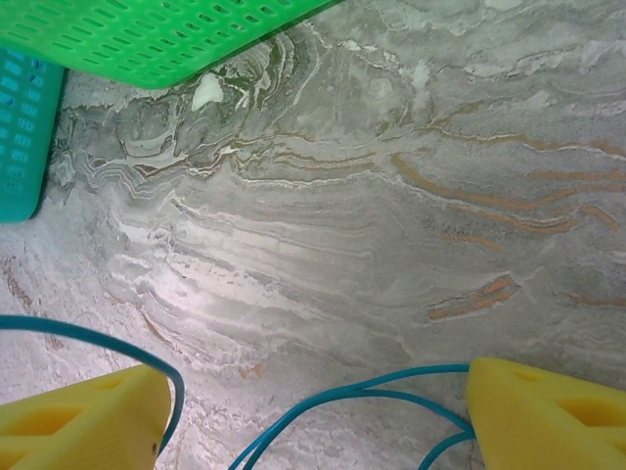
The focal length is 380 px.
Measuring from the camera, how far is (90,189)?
0.743 feet

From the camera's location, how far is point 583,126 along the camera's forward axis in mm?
94

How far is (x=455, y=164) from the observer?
0.110m

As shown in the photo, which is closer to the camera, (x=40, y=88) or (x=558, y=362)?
(x=558, y=362)

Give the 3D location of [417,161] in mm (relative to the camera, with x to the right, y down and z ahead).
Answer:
(31, -23, 116)

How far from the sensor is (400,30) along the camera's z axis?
127mm

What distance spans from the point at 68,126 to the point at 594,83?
0.950 feet

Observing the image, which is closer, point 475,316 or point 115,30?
point 475,316

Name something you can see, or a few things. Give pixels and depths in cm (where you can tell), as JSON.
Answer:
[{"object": "tabletop", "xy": [391, 196], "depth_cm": 11.9}, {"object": "blue cable", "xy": [364, 395]}]

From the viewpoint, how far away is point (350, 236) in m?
0.125

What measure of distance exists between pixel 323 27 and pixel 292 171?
2.27 inches

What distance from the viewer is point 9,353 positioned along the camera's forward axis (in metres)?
0.250

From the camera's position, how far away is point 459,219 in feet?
0.349

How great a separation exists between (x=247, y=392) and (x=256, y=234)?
2.27 inches

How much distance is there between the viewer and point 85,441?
0.062 m

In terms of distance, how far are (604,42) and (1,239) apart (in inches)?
14.68

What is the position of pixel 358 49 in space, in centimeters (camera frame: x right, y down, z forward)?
(1.6, -6.6, 13.5)

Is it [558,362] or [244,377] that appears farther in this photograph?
[244,377]
